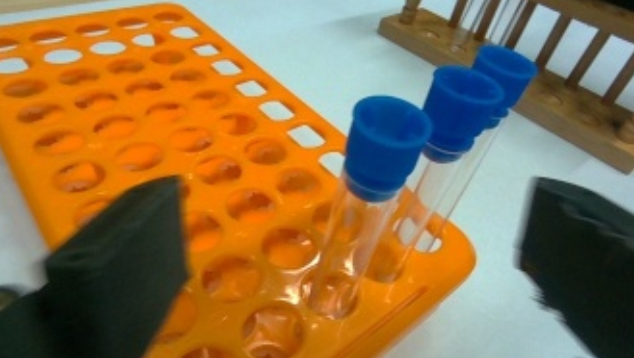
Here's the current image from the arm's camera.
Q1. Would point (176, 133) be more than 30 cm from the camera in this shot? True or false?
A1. False.

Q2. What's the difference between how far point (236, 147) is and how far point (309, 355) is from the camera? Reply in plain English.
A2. The gap is 6.0 cm.

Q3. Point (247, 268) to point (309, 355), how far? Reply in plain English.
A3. About 3.5 cm.

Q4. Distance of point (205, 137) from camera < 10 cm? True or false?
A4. False.

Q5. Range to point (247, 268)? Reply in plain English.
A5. Roughly 13.6 cm.

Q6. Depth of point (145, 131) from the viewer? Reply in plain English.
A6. The camera is 17.6 cm from point (145, 131).

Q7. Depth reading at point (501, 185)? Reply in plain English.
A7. It's 26.4 cm away.

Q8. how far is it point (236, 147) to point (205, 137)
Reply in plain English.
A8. They're about 1.5 cm apart.

